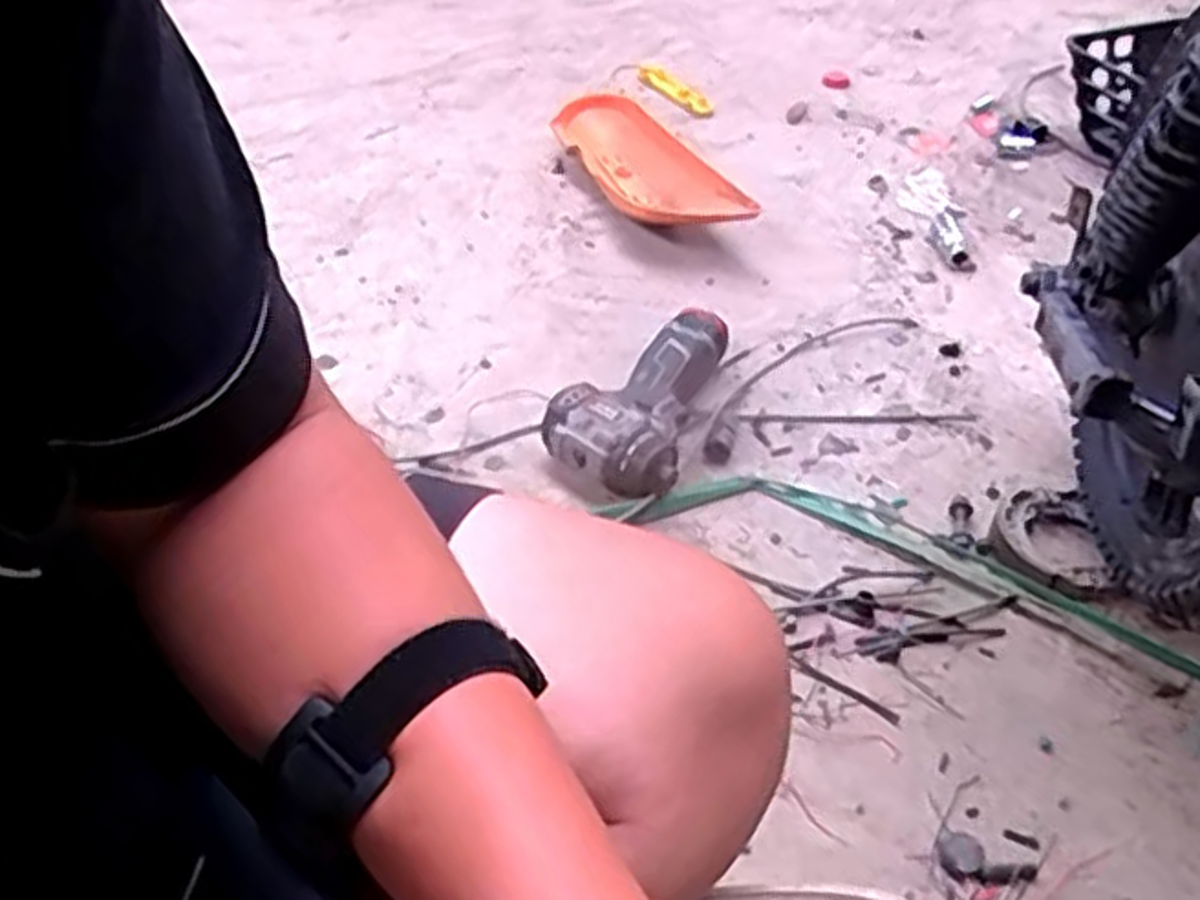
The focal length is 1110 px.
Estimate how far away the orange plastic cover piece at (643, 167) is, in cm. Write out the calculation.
Edge pixels: (569, 101), (716, 223)
True size ≈ 20.7 cm
Size in the image = √((716 - 569)² + (223 - 101)²) = 191 px
Depth = focal length × true size / size in the image = 1110 × 20.7 / 191 = 120.3 cm
